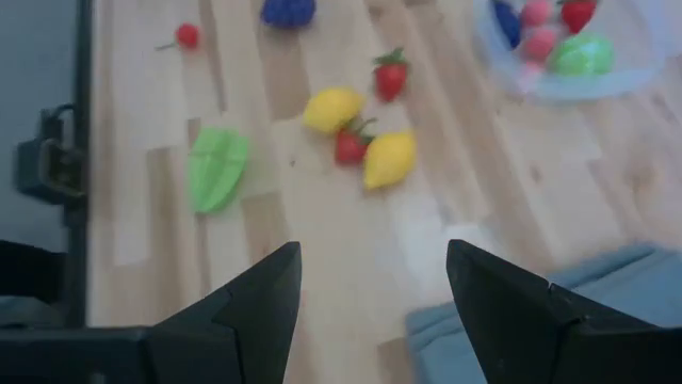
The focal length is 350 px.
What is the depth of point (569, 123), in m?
0.348
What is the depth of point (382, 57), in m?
0.348
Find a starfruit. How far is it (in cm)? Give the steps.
Position in the image: (218, 169)
Opposite edges: (212, 211), (221, 128)
Span in the image = √((221 - 212)² + (211 - 128)²) = 83 px
True span ≈ 7.4 cm
Depth = focal length × true span / span in the image = 350 × 7.4 / 83 = 31.2 cm
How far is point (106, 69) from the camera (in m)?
0.386
